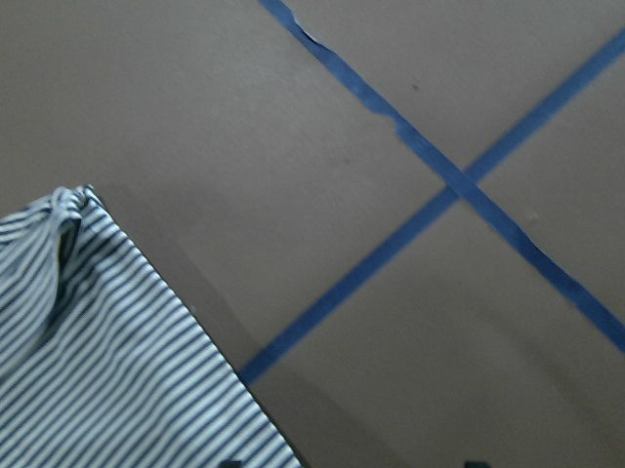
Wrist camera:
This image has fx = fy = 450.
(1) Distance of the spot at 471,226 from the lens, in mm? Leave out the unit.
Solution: 231
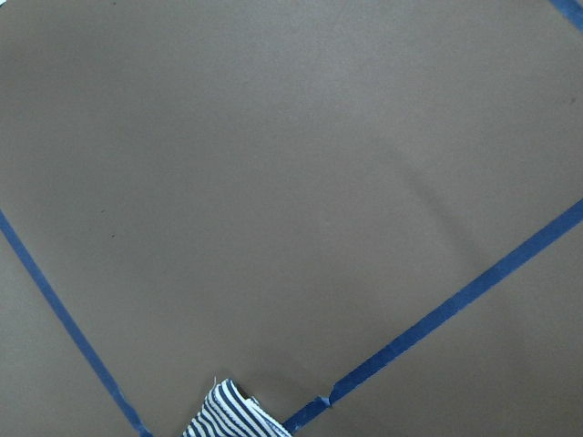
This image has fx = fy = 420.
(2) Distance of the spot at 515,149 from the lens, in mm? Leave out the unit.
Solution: 254
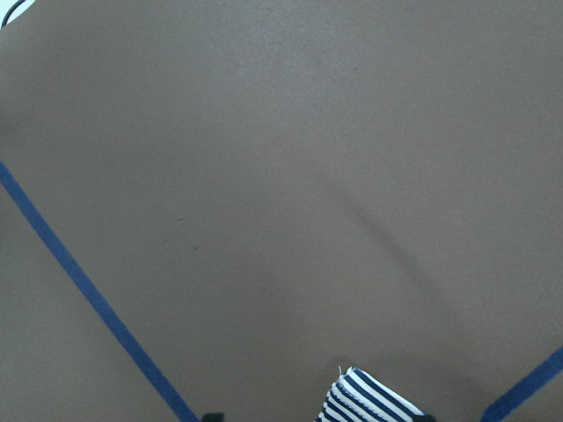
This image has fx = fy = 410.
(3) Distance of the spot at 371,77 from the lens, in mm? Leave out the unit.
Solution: 253
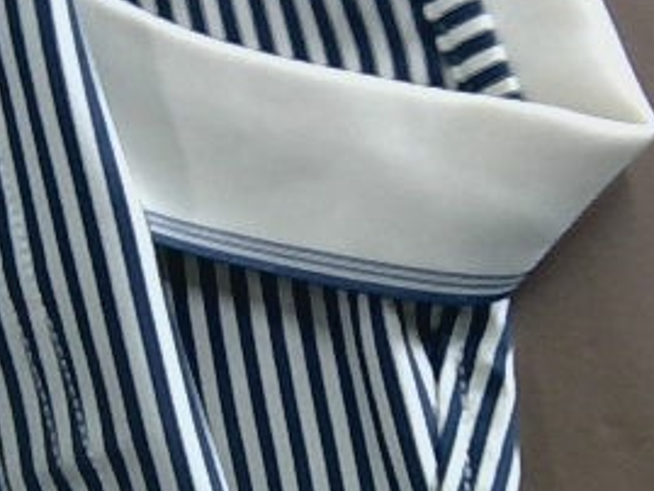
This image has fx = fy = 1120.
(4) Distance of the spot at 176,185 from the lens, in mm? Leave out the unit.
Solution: 218
